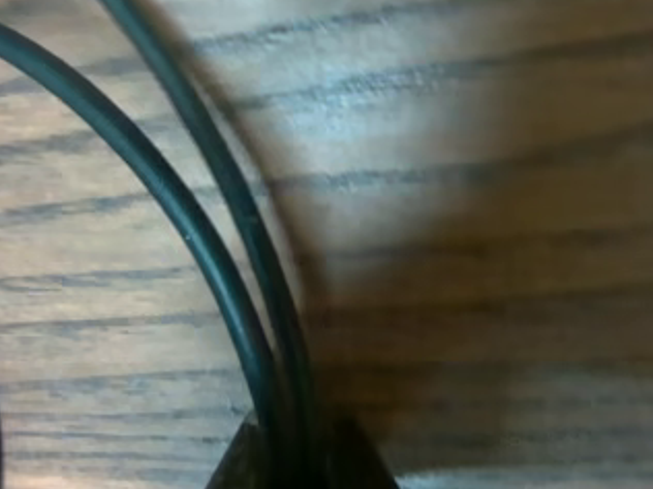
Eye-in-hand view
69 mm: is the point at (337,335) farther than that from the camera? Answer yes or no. Yes
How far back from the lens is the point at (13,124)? 91 mm
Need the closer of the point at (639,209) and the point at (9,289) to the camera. The point at (639,209)
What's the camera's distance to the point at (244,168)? 87 mm
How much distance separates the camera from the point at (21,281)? 99 mm
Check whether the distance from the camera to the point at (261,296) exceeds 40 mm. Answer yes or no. Yes
